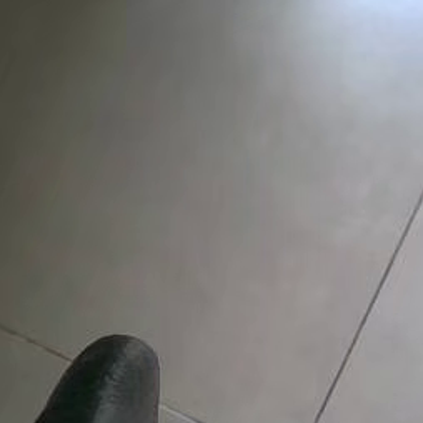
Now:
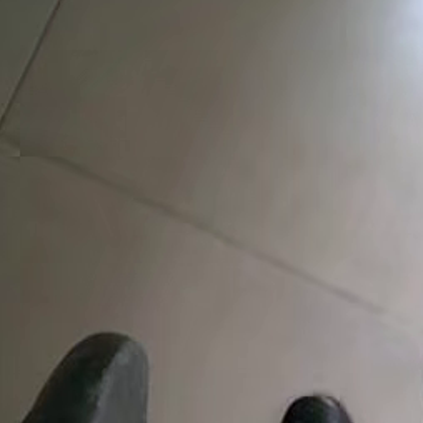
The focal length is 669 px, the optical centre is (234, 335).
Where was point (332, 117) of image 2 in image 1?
[103, 204]
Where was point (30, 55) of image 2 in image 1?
out of view
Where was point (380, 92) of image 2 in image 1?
[150, 179]
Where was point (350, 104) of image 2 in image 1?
[121, 191]
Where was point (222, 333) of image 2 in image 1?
[0, 422]
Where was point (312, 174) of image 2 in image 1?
[84, 262]
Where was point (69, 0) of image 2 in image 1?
out of view
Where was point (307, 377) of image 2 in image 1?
out of view
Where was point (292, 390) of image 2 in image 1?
out of view
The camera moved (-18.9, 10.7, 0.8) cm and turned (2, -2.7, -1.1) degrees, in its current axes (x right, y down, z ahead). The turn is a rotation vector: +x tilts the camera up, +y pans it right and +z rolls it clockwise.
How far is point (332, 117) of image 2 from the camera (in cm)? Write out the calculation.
Same point in image 1: (103, 204)
Lens distortion: small
Corrected for the turn = (103, 204) rotated by (-2, 2.7, 1.1) degrees = (138, 227)
Disparity in x = 138 - 332 = -194 px
Pixels from centre = 138 - 234 = -96 px
Depth = (focal length * move right - pixels from centre * move ahead) / disparity = (669 * (-18.9) - (-96) * 0.8) / (-194) = (-12644.1 - (-76.8)) / (-194) = -12567.3 / (-194) = 64.8 cm
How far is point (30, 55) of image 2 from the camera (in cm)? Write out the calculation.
Same point in image 1: out of view, so can't triangulate
Depth by eye ~ 69.8 cm
